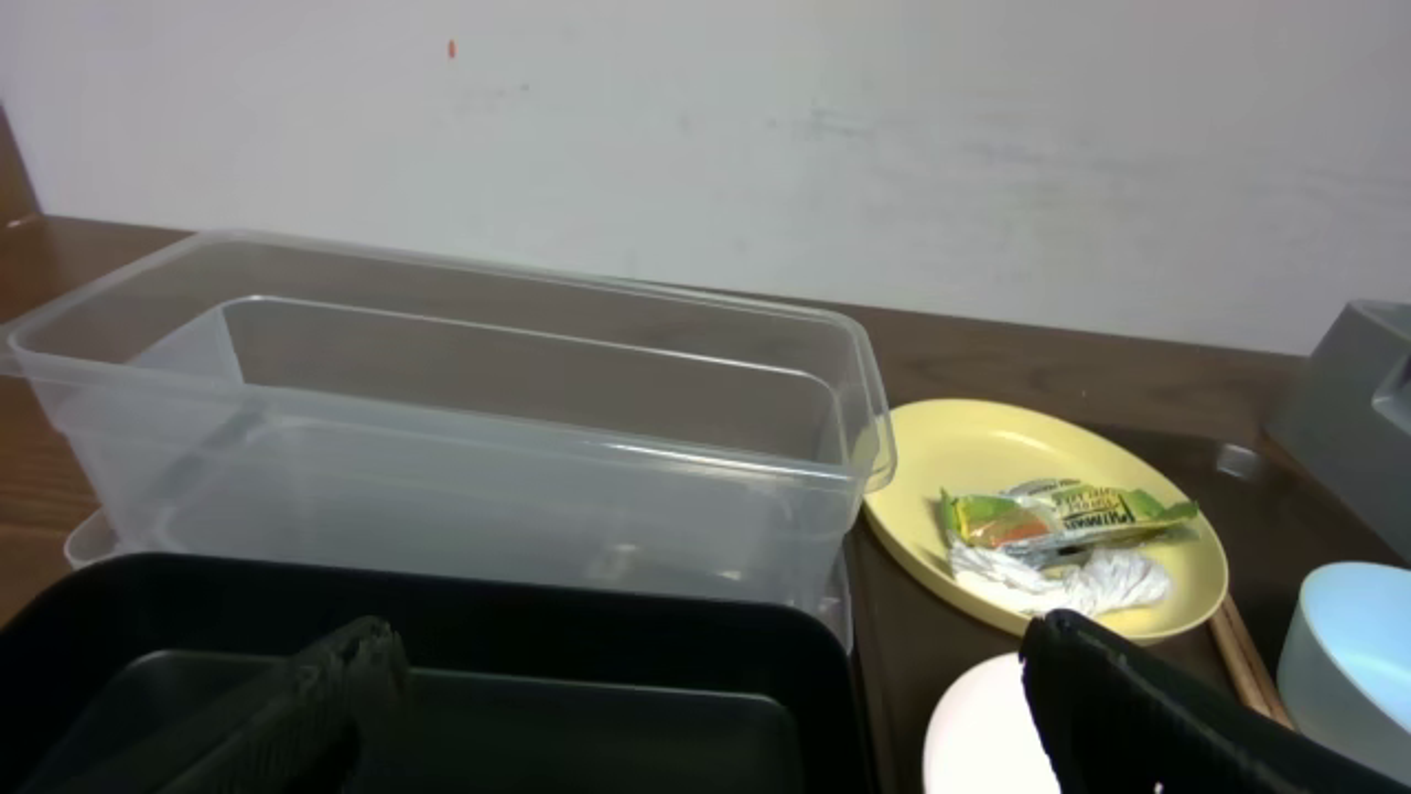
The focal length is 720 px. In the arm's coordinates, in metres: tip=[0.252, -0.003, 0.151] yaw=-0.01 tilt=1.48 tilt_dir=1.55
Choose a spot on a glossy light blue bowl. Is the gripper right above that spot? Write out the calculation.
Glossy light blue bowl: at (1370, 662)
Going straight down, the gripper lands: below the picture
Error right in the picture ≈ 0.313 m
Error up in the picture ≈ 0.145 m
Picture right, in the arm's axes = (cos(yaw), sin(yaw)) = (cos(-0.01), sin(-0.01)) = (1.000, -0.010)
Picture up, in the arm's axes = (-sin(yaw), cos(yaw)) = (0.010, 1.000)
Move = error right × picture right + error up × picture up = 0.313 × (1.000, -0.010) + 0.145 × (0.010, 1.000) = (0.314, 0.142) m
Goal = tip + move = (0.252, -0.003) + (0.314, 0.142) = (0.566, 0.139) m
Length of the move = √(0.314² + 0.142²) = 0.345 m
Lined up (within 0.02 m)? 0.345 ≥ 0.02, so no
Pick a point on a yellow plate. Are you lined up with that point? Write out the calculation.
Yellow plate: at (977, 444)
Going straight down, the gripper lands: below the picture
Error right in the picture ≈ 0.181 m
Error up in the picture ≈ 0.293 m
Picture right, in the arm's axes = (cos(yaw), sin(yaw)) = (cos(-0.01), sin(-0.01)) = (1.000, -0.010)
Picture up, in the arm's axes = (-sin(yaw), cos(yaw)) = (0.010, 1.000)
Move = error right × picture right + error up × picture up = 0.181 × (1.000, -0.010) + 0.293 × (0.010, 1.000) = (0.184, 0.291) m
Goal = tip + move = (0.252, -0.003) + (0.184, 0.291) = (0.436, 0.288) m
Length of the move = √(0.184² + 0.291²) = 0.344 m
Lined up (within 0.02 m)? 0.344 ≥ 0.02, so no
